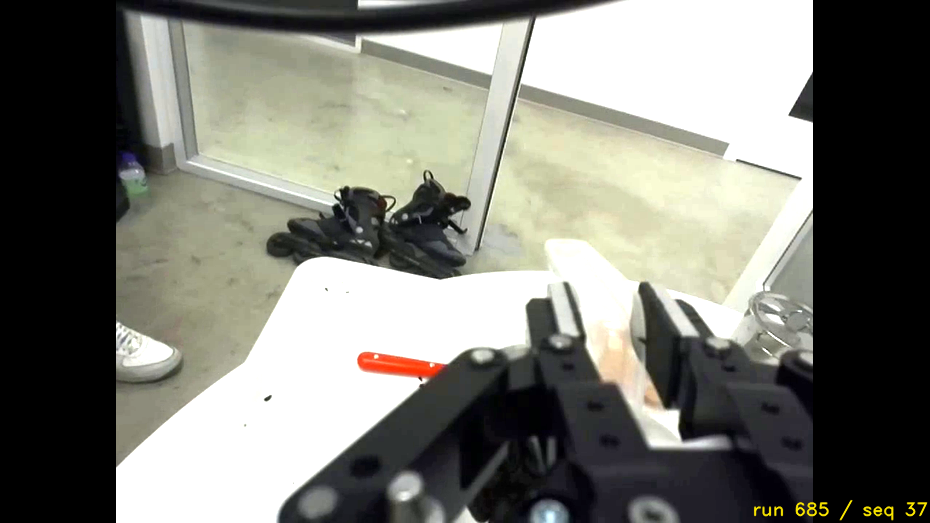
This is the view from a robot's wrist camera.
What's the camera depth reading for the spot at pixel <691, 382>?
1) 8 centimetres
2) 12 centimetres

2

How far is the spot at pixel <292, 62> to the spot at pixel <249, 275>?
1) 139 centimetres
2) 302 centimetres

1

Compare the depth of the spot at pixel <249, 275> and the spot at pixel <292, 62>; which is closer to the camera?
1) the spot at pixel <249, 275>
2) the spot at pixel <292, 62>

1

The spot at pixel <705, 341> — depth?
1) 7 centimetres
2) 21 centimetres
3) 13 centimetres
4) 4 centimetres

3

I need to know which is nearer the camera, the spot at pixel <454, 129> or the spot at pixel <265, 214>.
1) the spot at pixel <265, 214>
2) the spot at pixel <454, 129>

1

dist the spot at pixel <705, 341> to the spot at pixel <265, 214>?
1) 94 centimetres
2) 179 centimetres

2

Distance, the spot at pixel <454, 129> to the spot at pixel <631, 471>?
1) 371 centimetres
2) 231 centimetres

2

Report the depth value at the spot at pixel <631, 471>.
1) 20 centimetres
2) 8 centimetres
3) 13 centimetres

2

